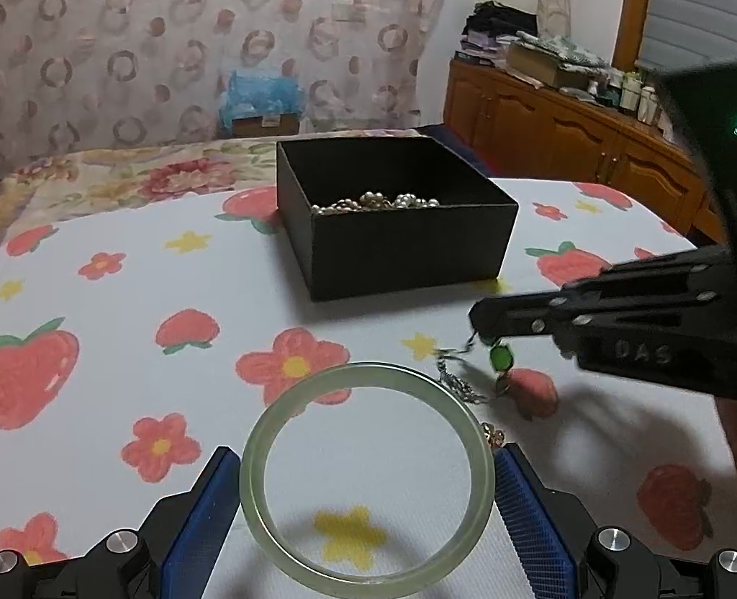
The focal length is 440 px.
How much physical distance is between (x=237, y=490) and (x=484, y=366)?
0.500 feet

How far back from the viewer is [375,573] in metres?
0.136

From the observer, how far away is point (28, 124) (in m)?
1.476

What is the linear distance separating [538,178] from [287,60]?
4.115 feet

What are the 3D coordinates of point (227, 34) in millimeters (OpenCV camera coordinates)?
(-629, -1208, 1675)

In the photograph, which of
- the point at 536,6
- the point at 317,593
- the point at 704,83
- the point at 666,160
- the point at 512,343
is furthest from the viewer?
the point at 536,6

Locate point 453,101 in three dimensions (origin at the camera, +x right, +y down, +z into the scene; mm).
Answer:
(448, -1066, 2186)

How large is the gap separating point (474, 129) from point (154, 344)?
215.2 centimetres

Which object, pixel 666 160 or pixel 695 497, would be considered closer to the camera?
pixel 695 497

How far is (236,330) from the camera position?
0.754ft

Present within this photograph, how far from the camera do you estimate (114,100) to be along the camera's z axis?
161.9cm

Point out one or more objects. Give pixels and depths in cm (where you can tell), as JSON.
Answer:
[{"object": "box", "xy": [395, 224], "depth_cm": 23.5}, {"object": "bangle", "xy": [366, 483]}, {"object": "printed cover", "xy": [118, 281], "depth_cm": 25.7}]

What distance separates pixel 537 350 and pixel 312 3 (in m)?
2.067

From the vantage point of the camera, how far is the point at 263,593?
0.125 m

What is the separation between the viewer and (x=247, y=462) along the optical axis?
0.113 meters

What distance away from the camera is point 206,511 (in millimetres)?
85

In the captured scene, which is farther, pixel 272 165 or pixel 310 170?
pixel 272 165

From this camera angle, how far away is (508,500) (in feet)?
0.328
